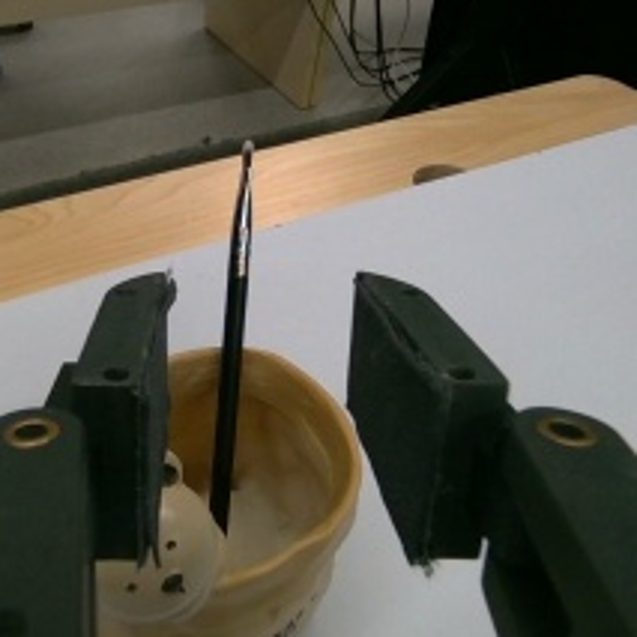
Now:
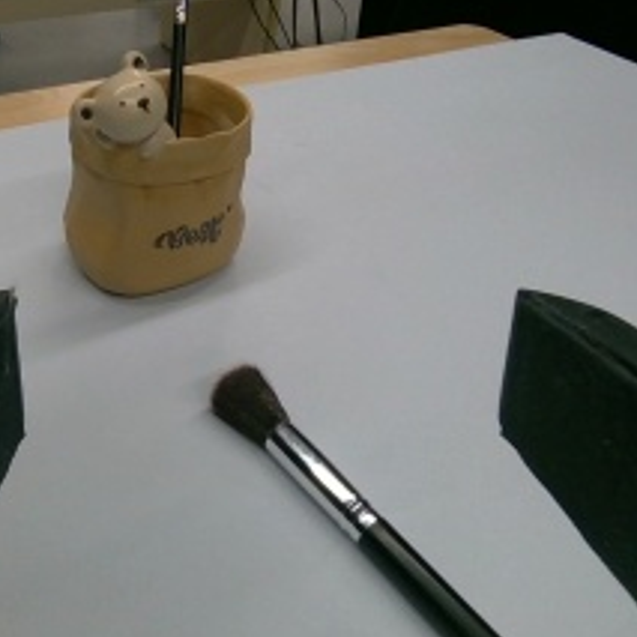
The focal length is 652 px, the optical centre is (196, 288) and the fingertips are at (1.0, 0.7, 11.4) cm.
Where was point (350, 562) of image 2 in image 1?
out of view
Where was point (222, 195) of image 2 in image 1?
[306, 597]
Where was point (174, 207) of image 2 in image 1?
out of view
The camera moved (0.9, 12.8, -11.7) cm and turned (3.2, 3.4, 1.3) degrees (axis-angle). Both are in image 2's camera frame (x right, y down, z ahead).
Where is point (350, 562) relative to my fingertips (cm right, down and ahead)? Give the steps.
Same point in image 1: out of view, so can't triangulate
Estimated depth ≈ 20.7 cm
Right of the camera = (x − centre x) × depth ÷ focal length = (350 − 196) × 20.7 ÷ 652 = 4.9 cm
Down from the camera = (y − centre y) × depth ÷ focal length = (562 − 288) × 20.7 ÷ 652 = 8.7 cm
Offset = (right, down, depth) − fingertips = (4.9, 8.7, 20.7) − (1.0, 0.7, 11.4) = (3.9, 8.0, 9.3) cm
Would the fingertips close on that exact spot? no
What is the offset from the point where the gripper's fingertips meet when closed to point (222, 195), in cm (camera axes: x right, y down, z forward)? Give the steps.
Same point in image 1: (306, 597)
Lens distortion: small
Without the rotation = (306, 597) rotated by (-3.2, -3.4, -1.3) degrees = (277, 638)
Parallax in y = 638 − 195 = 443 px
Pixels from centre = 638 − 288 = 350 px
Depth = (focal length × move down − pixels from centre × move ahead) ÷ parallax = (652 × 12.8 − 350 × (-11.7)) ÷ 443 = (8345.6 − (-4095)) ÷ 443 = 12440.6 ÷ 443 = 28.1 cm
Right of the camera = (x − centre x) × depth ÷ focal length = (222 − 196) × 28.1 ÷ 652 = 1.1 cm
Down from the camera = (y − centre y) × depth ÷ focal length = (195 − 288) × 28.1 ÷ 652 = -4.0 cm
Offset = (right, down, depth) − fingertips = (1.1, -4.0, 28.1) − (1.0, 0.7, 11.4) = (0.1, -4.7, 16.7) cm
Would the fingertips close on that exact spot? no
